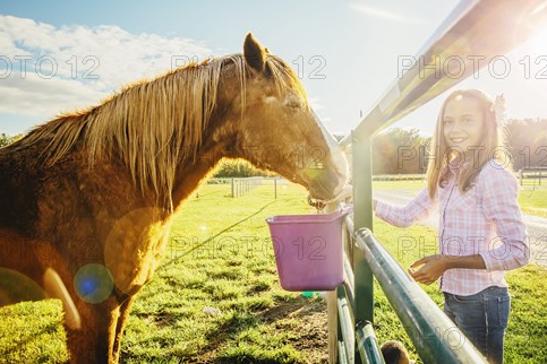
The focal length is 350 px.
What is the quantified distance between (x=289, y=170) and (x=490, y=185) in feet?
4.44

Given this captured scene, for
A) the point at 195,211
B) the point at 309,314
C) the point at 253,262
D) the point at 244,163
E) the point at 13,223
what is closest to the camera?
the point at 13,223

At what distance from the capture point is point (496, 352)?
206 cm

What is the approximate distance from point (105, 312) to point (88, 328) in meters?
0.14

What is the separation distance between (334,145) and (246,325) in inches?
118

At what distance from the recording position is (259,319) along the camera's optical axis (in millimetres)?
4731

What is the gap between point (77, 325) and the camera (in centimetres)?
247

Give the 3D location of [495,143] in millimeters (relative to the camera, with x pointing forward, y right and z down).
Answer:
(2105, 1365, -240)

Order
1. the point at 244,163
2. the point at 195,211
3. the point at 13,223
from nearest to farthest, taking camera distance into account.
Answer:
the point at 13,223 → the point at 244,163 → the point at 195,211

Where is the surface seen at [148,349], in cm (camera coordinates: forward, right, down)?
(396, -142, 192)

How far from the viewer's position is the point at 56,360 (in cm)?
384

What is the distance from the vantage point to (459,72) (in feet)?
2.62

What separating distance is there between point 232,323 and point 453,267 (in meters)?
3.56

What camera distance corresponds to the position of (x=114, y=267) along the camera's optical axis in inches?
99.1

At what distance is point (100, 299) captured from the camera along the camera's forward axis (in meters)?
2.49

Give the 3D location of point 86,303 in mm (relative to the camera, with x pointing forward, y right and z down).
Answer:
(2458, -1313, 857)

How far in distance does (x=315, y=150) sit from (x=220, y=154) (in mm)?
853

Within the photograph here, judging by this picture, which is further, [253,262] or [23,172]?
[253,262]

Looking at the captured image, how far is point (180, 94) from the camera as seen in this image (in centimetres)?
283

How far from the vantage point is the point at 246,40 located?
258 centimetres

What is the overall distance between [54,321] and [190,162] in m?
3.68

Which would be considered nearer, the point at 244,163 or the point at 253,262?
the point at 244,163

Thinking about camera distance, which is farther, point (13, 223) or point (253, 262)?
point (253, 262)
